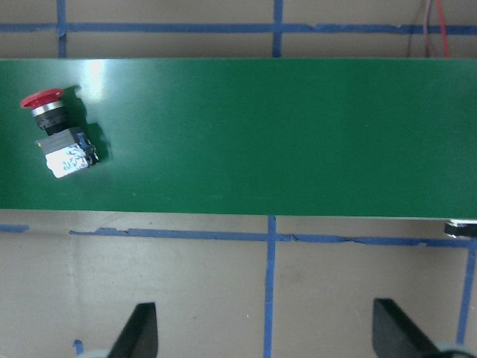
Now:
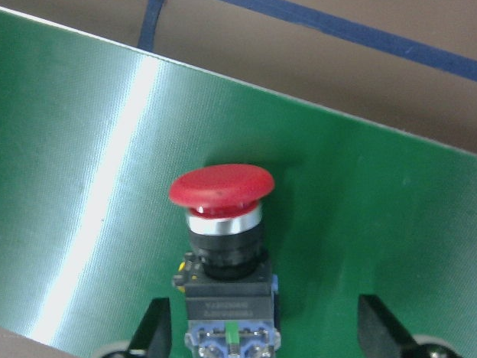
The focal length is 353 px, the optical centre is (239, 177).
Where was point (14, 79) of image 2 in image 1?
[4, 88]
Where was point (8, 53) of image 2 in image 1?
out of view
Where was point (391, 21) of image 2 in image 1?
[175, 17]
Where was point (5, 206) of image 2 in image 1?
[14, 148]
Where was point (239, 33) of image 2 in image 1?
[107, 44]
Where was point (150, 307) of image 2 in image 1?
on the gripper
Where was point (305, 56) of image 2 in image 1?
[142, 46]
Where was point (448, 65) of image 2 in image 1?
[209, 29]
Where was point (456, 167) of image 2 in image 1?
[191, 66]
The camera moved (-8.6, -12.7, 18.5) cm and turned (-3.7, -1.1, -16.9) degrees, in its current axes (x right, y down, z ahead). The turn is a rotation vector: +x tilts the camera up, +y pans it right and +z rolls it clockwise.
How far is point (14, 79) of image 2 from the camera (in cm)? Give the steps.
In image 1: (4, 88)
Lens distortion: small
Corrected for the turn = (4, 88) rotated by (3.7, 1.1, 16.9) degrees = (48, 0)
Shift in y = 0 - 79 = -79 px
Pixels from centre = 0 - 177 = -177 px
Depth = (focal length · move down - pixels from centre · move ahead) / shift = (353 · (-12.7) - (-177) · 18.5) / (-79) = (-4483.1 - (-3274.5)) / (-79) = -1208.6 / (-79) = 15.3 cm
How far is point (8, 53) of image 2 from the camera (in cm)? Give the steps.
In image 1: out of view, so can't triangulate
Estimated depth ≈ 14.7 cm
